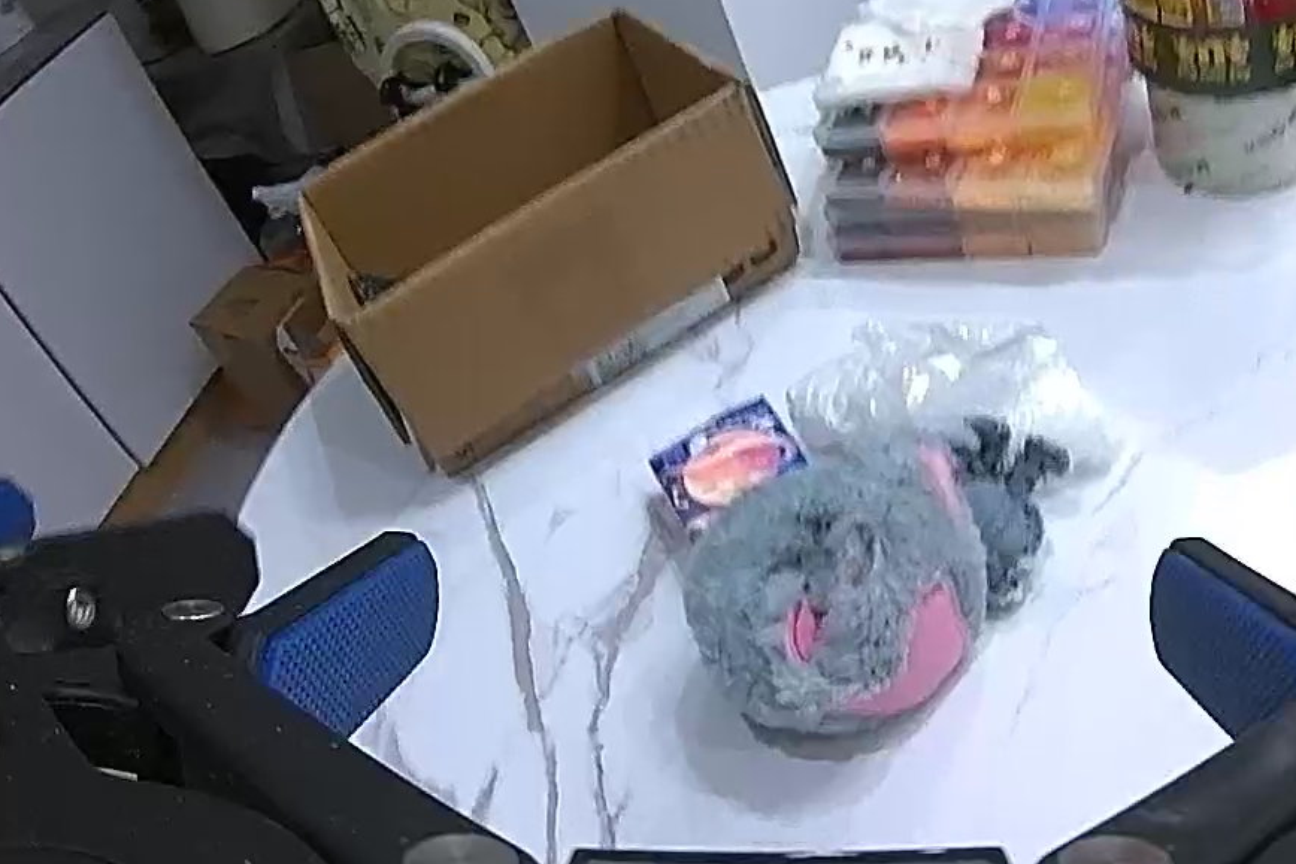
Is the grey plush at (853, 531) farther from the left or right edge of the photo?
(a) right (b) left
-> b
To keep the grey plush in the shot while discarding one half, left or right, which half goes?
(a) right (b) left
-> b
